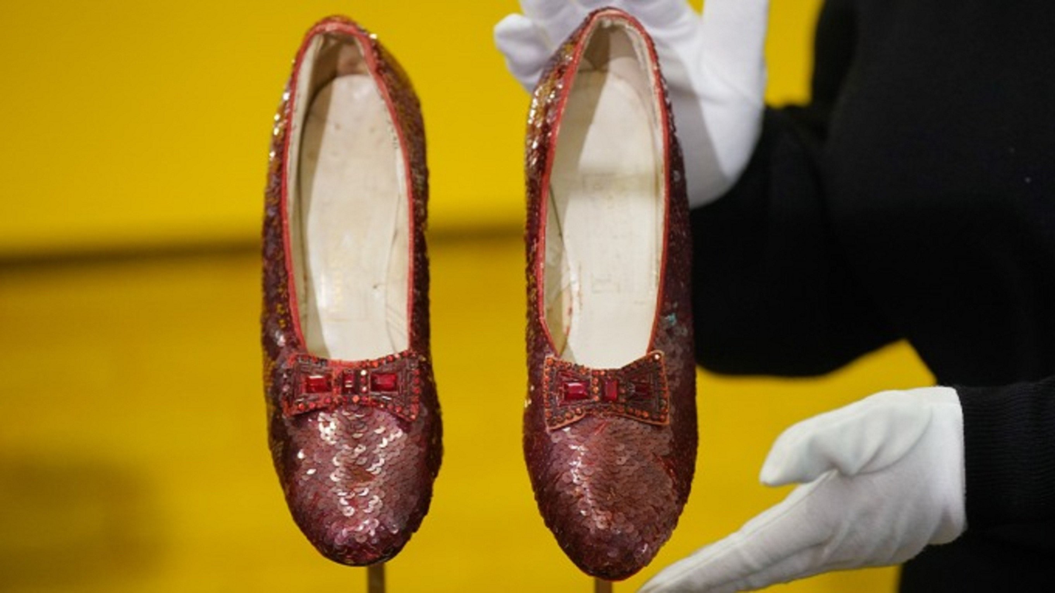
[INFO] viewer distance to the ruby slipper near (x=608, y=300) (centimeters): 92.6
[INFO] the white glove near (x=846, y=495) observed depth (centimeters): 88.4
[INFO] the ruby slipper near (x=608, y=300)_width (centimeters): 6.8
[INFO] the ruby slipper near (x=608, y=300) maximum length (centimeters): 24.1
